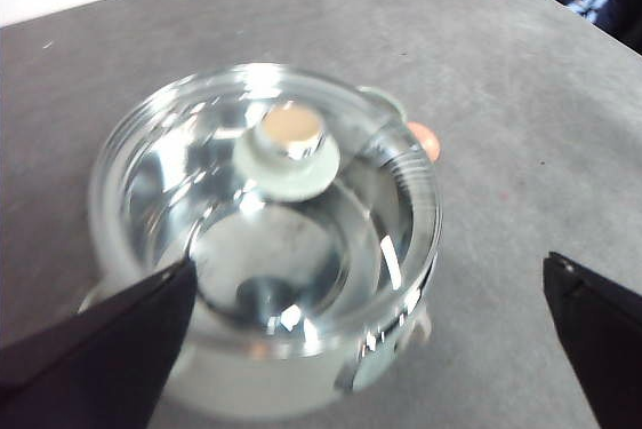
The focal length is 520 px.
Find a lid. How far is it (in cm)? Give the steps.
Position in the image: (266, 173)
Edges: (93, 171), (436, 241)
Apparent size = √((436 − 93)² + (241 − 171)²) = 350 px
Actual size ≈ 23.7 cm
Depth = focal length × actual size / apparent size = 520 × 23.7 / 350 = 35.2 cm
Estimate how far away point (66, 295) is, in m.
0.428
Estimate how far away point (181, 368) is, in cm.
31.4
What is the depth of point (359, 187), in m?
0.469
